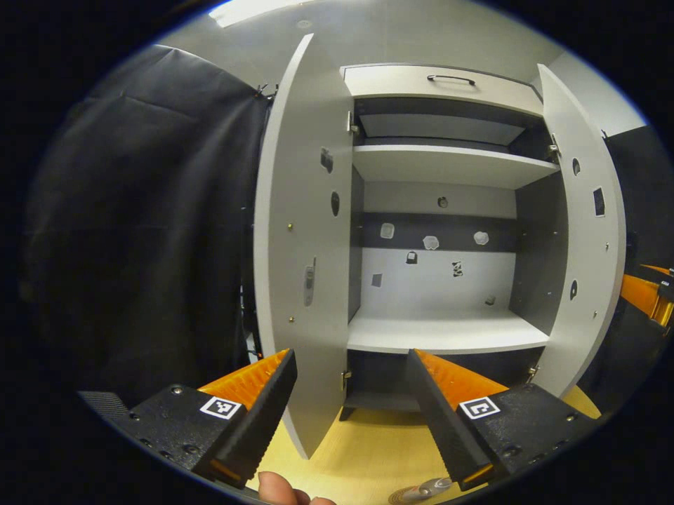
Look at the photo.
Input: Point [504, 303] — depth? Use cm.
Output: ~54.3 cm
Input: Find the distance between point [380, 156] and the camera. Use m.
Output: ~0.435 m
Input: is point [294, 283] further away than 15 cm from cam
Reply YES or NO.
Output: YES
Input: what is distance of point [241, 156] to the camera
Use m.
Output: ~0.702 m
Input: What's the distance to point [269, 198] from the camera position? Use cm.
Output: ~16.9 cm
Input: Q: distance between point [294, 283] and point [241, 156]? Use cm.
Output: ~72.2 cm
